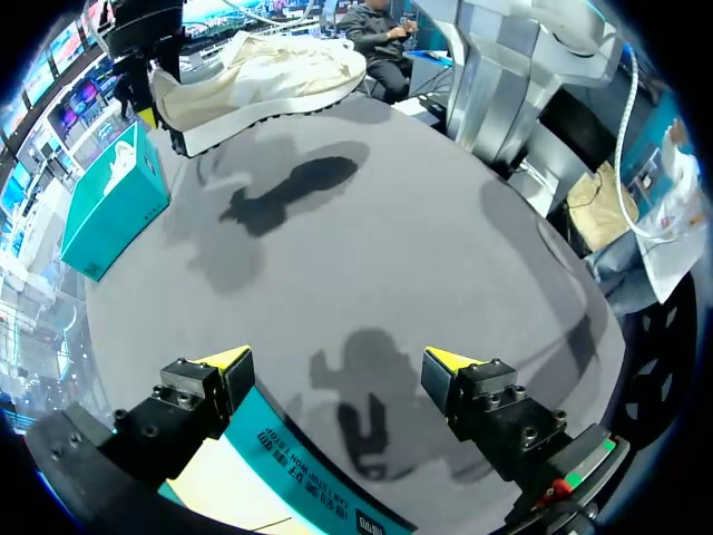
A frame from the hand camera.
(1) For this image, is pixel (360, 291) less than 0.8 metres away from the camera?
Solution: Yes
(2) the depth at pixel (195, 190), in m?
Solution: It's roughly 0.417 metres from the lens.
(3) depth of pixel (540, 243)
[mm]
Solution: That's 360 millimetres.
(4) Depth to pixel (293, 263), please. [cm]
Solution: 34.7 centimetres from the camera.
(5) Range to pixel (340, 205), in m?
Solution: 0.388 metres or so.
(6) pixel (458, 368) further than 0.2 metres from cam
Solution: No
